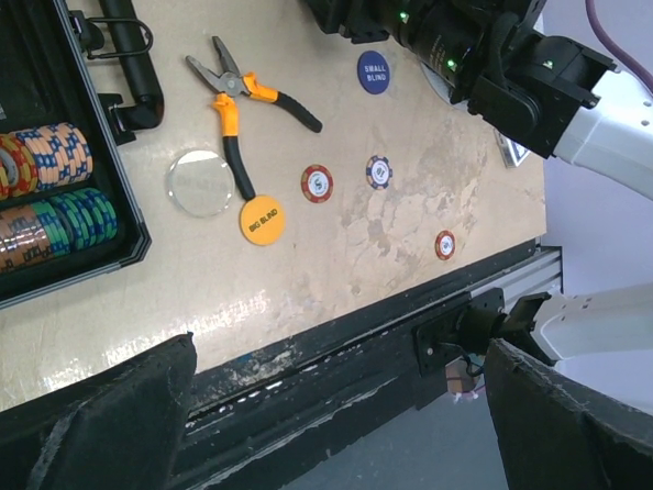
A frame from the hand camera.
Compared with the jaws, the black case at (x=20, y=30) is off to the left.
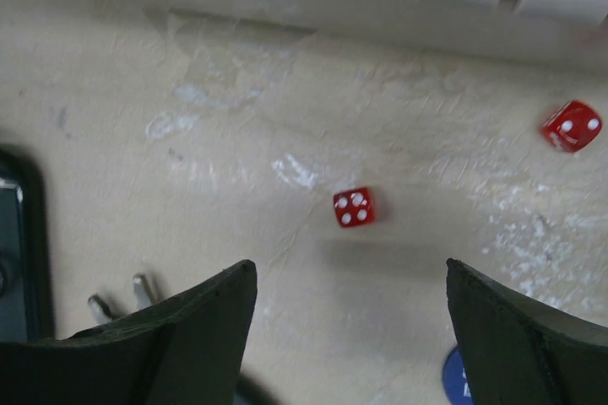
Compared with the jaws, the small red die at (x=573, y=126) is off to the right.
